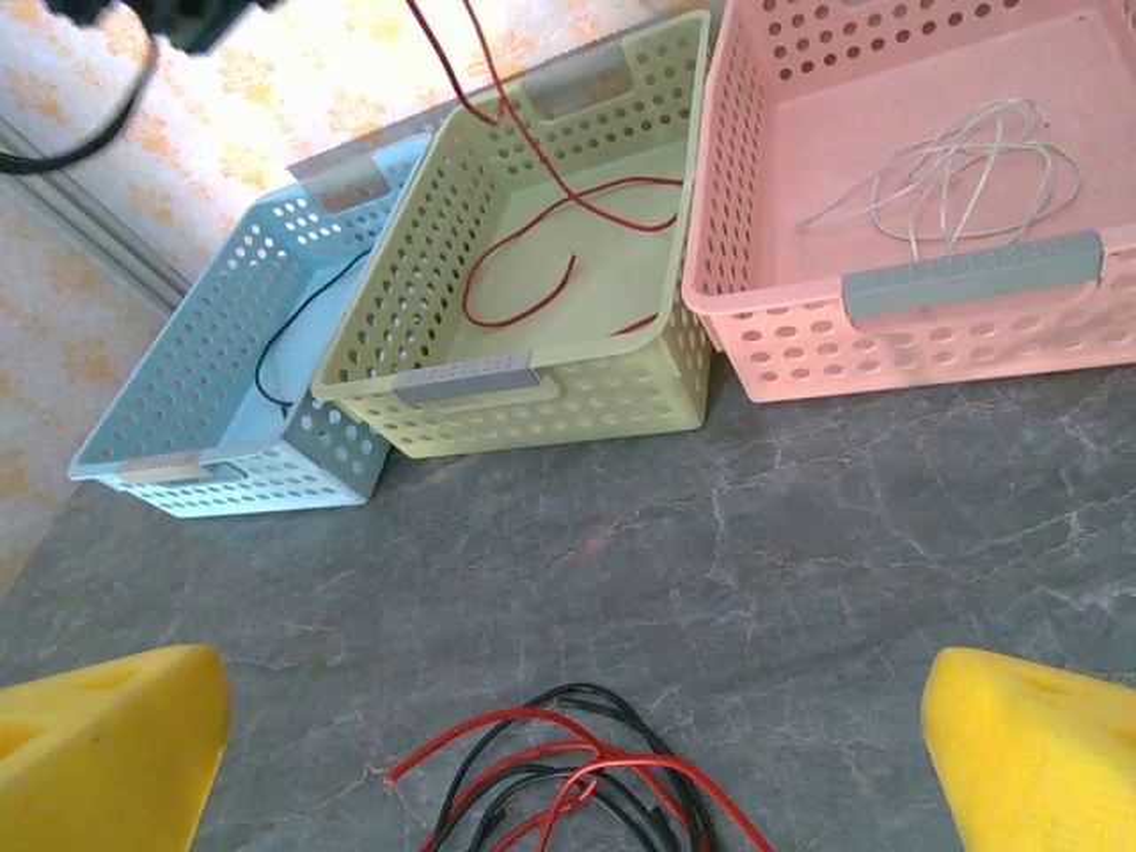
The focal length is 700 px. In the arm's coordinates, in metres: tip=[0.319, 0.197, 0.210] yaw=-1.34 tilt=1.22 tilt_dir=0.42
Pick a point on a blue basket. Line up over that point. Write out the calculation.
Blue basket: at (183, 457)
Going straight down, the gripper lands: below the picture
Gap right in the picture ~ -0.301 m
Gap up in the picture ~ 0.211 m
Picture right, in the arm's axes = (cos(yaw), sin(yaw)) = (cos(-1.34), sin(-1.34)) = (0.229, -0.973)
Picture up, in the arm's axes = (-sin(yaw), cos(yaw)) = (0.973, 0.229)
Move = gap right * picture right + gap up * picture up = -0.301 * (0.229, -0.973) + 0.211 * (0.973, 0.229) = (0.136, 0.341) m
Target = tip + move = (0.319, 0.197) + (0.136, 0.341) = (0.455, 0.538) m
Length of the move = sqrt(0.136**2 + 0.341**2) = 0.367 m
Already lined up (within 0.02 m)? 0.367 >= 0.02, so no
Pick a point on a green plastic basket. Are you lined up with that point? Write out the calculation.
Green plastic basket: at (448, 386)
Going straight down, the gripper lands: below the picture
Gap right in the picture ~ -0.121 m
Gap up in the picture ~ 0.198 m
Picture right, in the arm's axes = (cos(yaw), sin(yaw)) = (cos(-1.34), sin(-1.34)) = (0.229, -0.973)
Picture up, in the arm's axes = (-sin(yaw), cos(yaw)) = (0.973, 0.229)
Move = gap right * picture right + gap up * picture up = -0.121 * (0.229, -0.973) + 0.198 * (0.973, 0.229) = (0.165, 0.163) m
Target = tip + move = (0.319, 0.197) + (0.165, 0.163) = (0.484, 0.360) m
Length of the move = sqrt(0.165**2 + 0.163**2) = 0.232 m
Lined up (within 0.02 m)? 0.232 >= 0.02, so no
